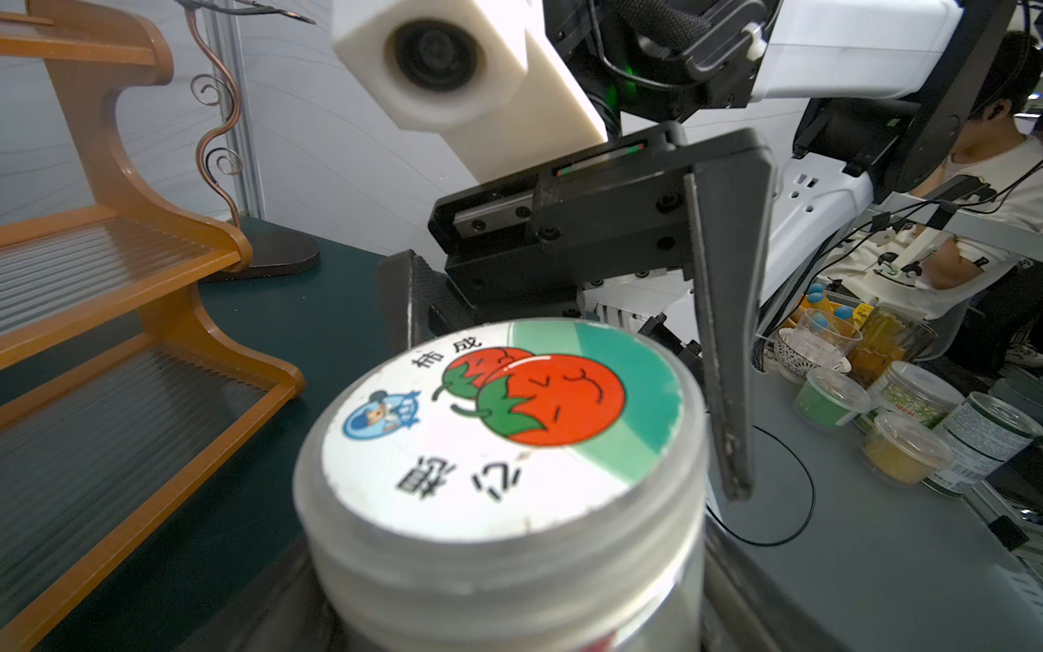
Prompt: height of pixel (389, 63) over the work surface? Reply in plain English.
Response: Relative to the work surface, the height of pixel (389, 63) is 32.4 centimeters.

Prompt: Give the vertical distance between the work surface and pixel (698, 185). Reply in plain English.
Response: Pixel (698, 185) is 31.2 centimeters above the work surface.

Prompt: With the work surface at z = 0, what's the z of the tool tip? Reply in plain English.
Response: The tool tip's height over the work surface is 23.7 centimeters.

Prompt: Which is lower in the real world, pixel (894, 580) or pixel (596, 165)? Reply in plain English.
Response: Of pixel (894, 580) and pixel (596, 165), pixel (894, 580) is lower.

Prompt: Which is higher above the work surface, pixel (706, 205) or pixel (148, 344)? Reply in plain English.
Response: The one that's higher is pixel (706, 205).

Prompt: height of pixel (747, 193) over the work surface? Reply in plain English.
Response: Pixel (747, 193) is 31.4 centimeters above the work surface.

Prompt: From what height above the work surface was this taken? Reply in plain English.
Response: The camera is 32.9 centimeters above the work surface.

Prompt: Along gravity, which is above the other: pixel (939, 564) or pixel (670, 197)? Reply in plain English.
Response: The one that's higher is pixel (670, 197).

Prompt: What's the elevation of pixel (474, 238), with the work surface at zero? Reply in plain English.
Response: Measured up from the work surface, pixel (474, 238) is at 27.1 centimeters.

